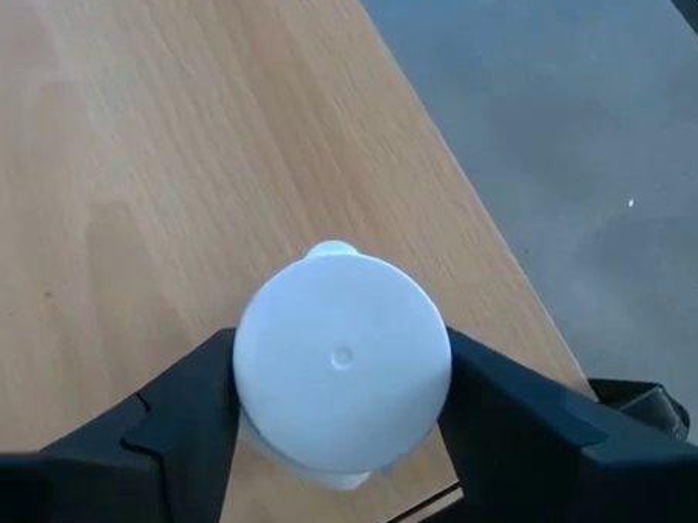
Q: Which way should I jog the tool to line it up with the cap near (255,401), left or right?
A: That's left.
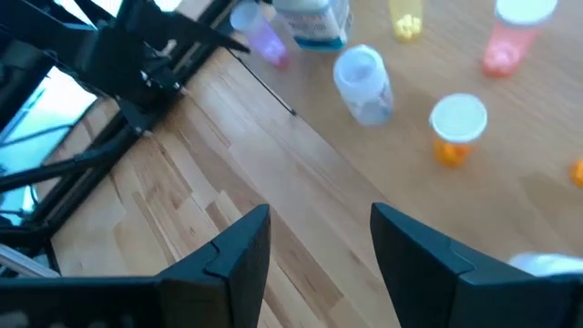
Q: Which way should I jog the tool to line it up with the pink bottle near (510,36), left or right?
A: That's right.
